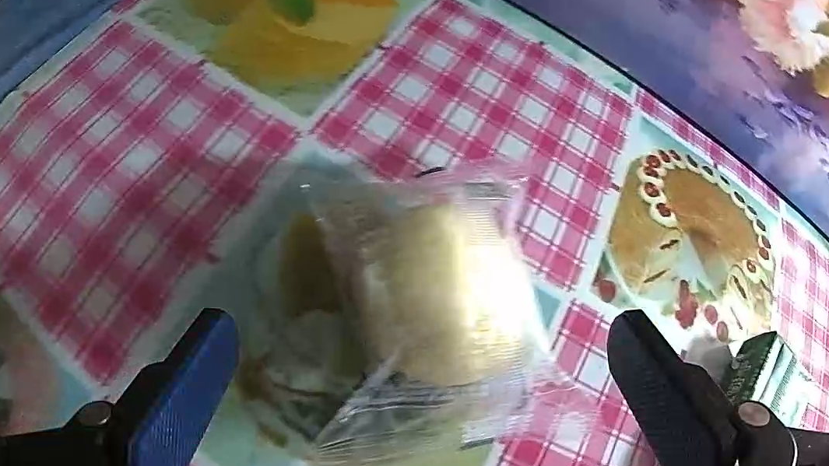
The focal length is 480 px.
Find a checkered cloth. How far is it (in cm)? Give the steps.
Pixel: (462, 88)
Endpoints: (378, 59), (605, 197)
Apparent size = sqrt((605 - 378)**2 + (197 - 59)**2) = 266 px
True size ~ 12.3 cm
Distance from the camera = focal length * true size / apparent size = 480 * 12.3 / 266 = 22.2 cm
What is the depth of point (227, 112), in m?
0.185
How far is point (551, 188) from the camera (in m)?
0.203
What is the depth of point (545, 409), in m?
0.155
